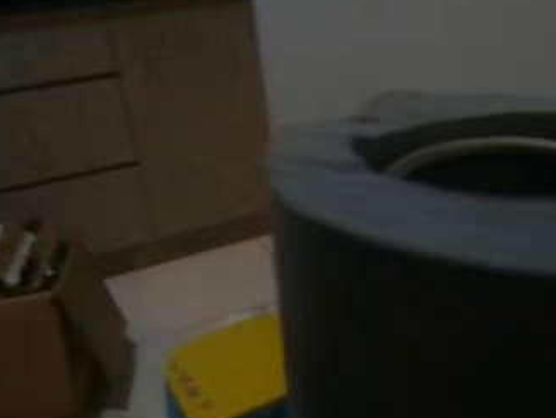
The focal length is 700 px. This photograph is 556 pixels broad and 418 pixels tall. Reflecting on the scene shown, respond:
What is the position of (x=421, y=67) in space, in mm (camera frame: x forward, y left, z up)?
(598, -126, 124)

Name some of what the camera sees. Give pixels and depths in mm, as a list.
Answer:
- handle (517,328): 55 mm

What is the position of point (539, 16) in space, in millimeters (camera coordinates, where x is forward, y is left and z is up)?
(449, -176, 131)

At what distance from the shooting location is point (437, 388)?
59 mm

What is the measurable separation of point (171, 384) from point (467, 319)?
104.8cm

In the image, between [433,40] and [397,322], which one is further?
[433,40]

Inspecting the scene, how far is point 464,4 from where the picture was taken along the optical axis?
0.52 metres

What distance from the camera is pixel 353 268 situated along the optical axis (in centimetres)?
6.0

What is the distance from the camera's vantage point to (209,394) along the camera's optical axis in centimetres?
101.4

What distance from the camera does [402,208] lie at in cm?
6.2

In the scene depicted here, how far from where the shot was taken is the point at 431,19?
567 millimetres

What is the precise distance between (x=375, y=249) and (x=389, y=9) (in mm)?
603

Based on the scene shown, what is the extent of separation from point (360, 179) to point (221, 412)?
963 millimetres

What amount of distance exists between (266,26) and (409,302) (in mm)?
898

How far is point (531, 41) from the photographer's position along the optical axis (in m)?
0.46

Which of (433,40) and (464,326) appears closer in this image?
(464,326)

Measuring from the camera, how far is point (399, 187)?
0.216 ft
